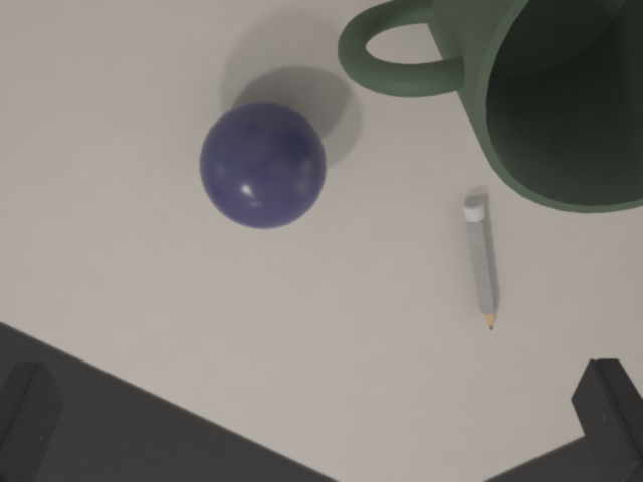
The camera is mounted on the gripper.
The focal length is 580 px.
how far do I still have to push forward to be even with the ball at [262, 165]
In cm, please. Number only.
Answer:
12.6
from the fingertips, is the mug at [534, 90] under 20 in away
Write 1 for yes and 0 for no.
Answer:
1
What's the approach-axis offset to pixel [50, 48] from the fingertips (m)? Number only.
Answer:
0.178
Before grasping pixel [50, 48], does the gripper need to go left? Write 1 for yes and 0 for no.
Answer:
1
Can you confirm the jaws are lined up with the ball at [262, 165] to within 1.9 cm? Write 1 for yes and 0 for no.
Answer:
0
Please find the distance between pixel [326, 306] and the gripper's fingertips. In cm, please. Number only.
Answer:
24.4
